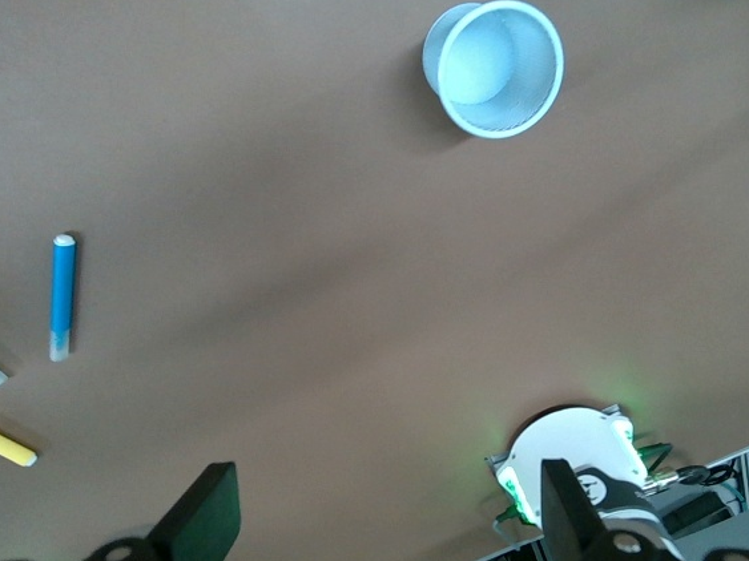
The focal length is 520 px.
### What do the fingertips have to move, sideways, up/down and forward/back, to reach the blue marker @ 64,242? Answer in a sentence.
My fingers reach the blue marker @ 64,242 once I move 11.8 inches to the left, 2.4 inches up and 11.5 inches forward.

